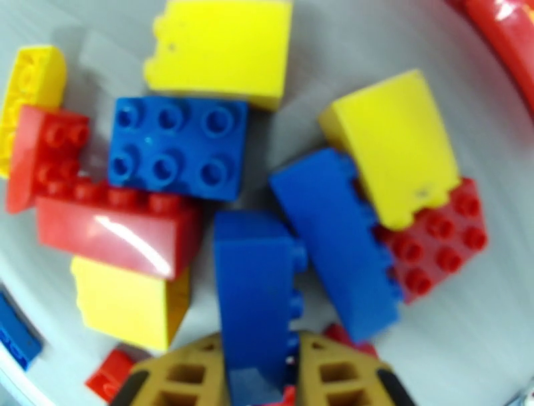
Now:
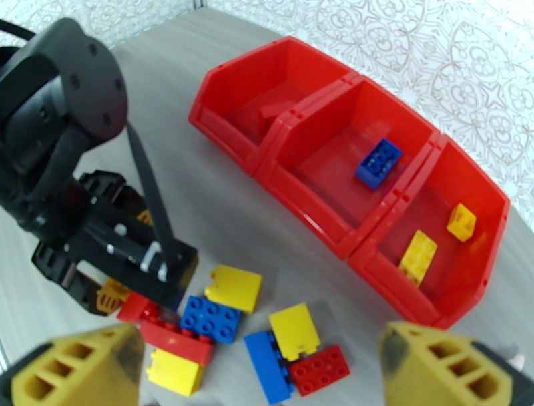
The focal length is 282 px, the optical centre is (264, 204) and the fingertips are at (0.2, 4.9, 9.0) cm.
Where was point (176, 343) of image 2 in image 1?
[103, 233]
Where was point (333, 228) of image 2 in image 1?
out of view
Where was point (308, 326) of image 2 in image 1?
[435, 134]
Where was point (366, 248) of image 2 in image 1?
out of view
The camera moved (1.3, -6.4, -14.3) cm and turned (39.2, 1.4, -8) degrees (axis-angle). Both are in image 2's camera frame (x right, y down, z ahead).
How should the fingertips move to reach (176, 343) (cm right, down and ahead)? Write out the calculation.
Same point in image 1: (103, 233)
Lens distortion: small
Without the rotation = (103, 233) rotated by (-39.2, -1.4, 8) degrees = (12, 449)
Disparity in x = 12 - 176 = -164 px
Pixels from centre = 12 - 264 = -252 px
Depth = (focal length × move right - pixels from centre × move ahead) / disparity = (282 × 1.3 - (-252) × (-14.3)) / (-164) = (366.6 - 3603.6) / (-164) = -3237 / (-164) = 19.7 cm
Right of the camera ≈ -7.1 cm
Down from the camera ≈ 11.2 cm
Offset = (right, down, depth) - fingertips = (-7.1, 11.2, 19.7) - (0.2, 4.9, 9.0) = (-7.3, 6.3, 10.7) cm
Is that point where the fingertips would close? no
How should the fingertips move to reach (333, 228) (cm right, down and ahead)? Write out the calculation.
Same point in image 1: out of view, so can't triangulate
Depth ≈ 24.4 cm
Right of the camera ≈ 6.2 cm
Down from the camera ≈ 2.1 cm
Offset = (right, down, depth) - fingertips = (6.2, 2.1, 24.4) - (0.2, 4.9, 9.0) = (6.0, -2.8, 15.4) cm
Is that point where the fingertips would close? no
